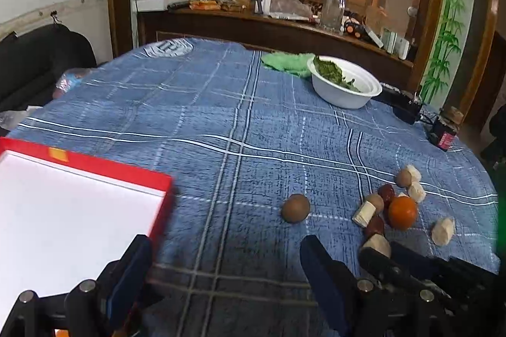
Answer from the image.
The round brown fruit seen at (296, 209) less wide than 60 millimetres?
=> Yep
